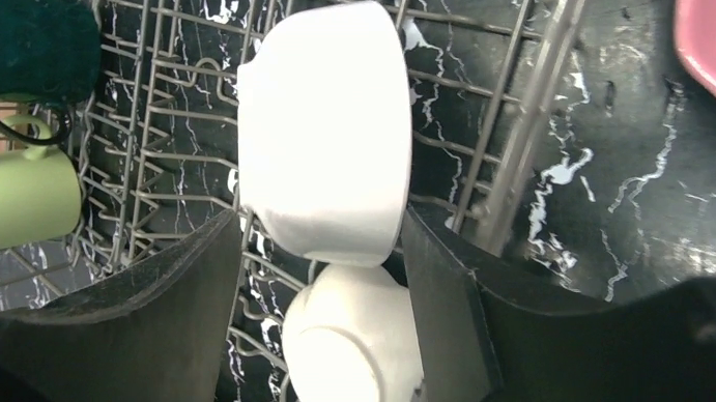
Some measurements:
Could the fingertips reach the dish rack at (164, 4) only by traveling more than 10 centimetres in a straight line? yep
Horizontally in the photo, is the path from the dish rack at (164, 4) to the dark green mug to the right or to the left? left
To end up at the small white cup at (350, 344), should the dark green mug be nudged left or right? right
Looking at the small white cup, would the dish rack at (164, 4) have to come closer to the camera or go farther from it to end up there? closer
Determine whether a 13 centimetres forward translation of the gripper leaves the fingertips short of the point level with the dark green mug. yep
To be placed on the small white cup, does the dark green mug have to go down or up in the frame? down
